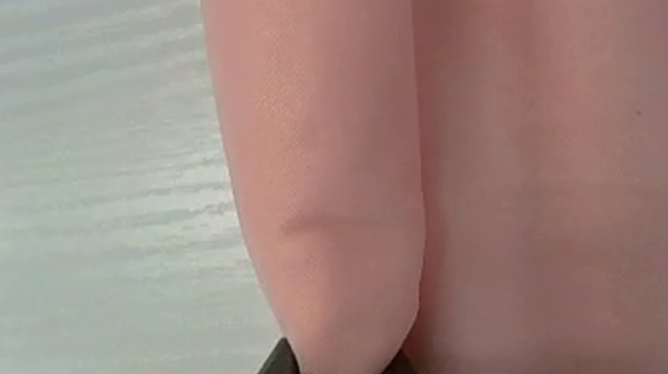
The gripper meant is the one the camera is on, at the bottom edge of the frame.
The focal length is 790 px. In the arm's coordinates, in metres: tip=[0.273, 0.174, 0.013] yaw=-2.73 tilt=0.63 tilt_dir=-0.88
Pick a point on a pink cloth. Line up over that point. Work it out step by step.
Pink cloth: at (606, 63)
Where the gripper would land: (338, 366)
Gap right in the picture: about 0.045 m
Gap up in the picture: about 0.056 m
Picture right, in the arm's axes = (cos(yaw), sin(yaw)) = (cos(-2.73), sin(-2.73)) = (-0.916, -0.400)
Picture up, in the arm's axes = (-sin(yaw), cos(yaw)) = (0.400, -0.916)
Move = gap right * picture right + gap up * picture up = 0.045 * (-0.916, -0.400) + 0.056 * (0.400, -0.916) = (-0.019, -0.069) m
New position = tip + move = (0.273, 0.174) + (-0.019, -0.069) = (0.254, 0.105) m
Length of the move = sqrt((-0.019)^2 + (-0.069)^2) = 0.072 m
Lined up to begin with (within 0.02 m)? 0.072 >= 0.02, so no
